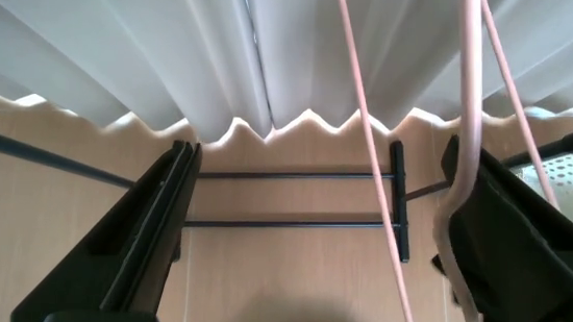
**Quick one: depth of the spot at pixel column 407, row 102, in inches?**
39 inches

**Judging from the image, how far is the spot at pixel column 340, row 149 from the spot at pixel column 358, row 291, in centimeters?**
48 centimeters

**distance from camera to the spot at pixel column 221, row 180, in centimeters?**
119 centimeters

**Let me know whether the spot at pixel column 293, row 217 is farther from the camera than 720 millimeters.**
yes

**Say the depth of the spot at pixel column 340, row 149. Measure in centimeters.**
121 centimeters

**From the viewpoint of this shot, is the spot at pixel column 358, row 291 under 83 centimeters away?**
no

